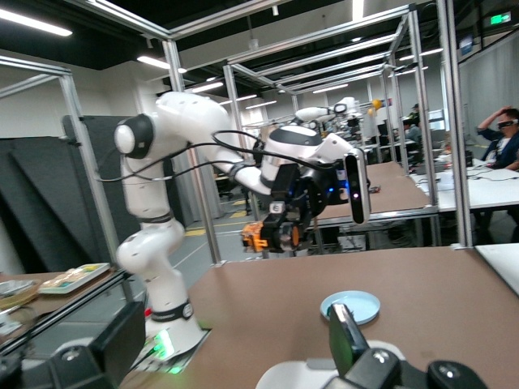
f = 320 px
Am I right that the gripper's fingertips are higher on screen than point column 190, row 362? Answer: yes
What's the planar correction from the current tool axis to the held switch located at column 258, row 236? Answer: right by 0.9 centimetres; down by 4.2 centimetres
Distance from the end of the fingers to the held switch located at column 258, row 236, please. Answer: 33.2 centimetres
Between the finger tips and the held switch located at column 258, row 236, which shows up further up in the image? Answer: the held switch located at column 258, row 236
